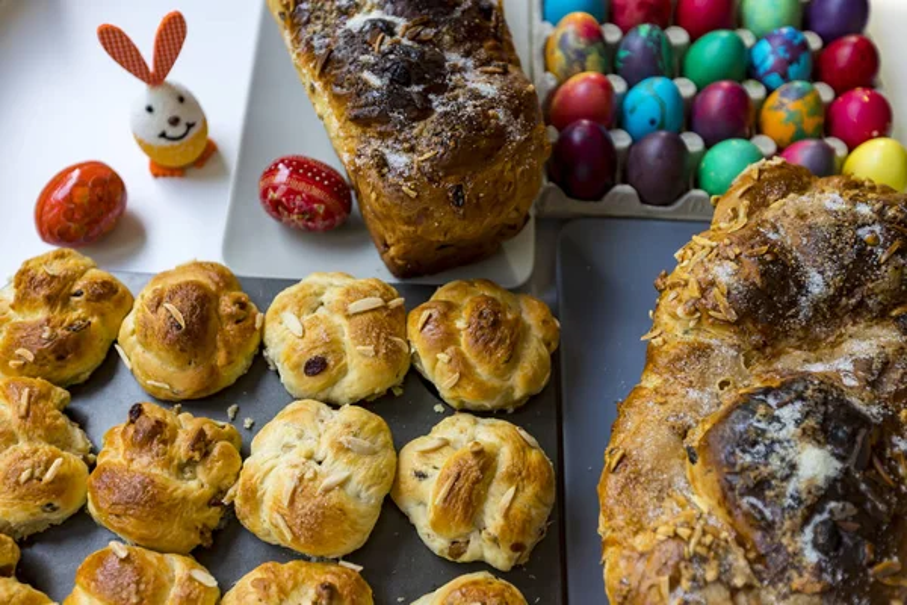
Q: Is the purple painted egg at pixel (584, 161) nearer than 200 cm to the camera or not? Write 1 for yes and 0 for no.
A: 1
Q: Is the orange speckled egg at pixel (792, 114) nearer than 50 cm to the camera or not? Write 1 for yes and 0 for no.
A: 0
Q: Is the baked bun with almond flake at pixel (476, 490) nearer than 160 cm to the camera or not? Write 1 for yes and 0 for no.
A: 1
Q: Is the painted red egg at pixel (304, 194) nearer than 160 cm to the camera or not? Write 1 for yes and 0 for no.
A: 1
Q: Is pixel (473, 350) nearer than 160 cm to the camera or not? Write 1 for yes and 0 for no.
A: 1
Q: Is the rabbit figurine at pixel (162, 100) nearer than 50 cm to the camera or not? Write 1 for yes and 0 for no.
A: 0
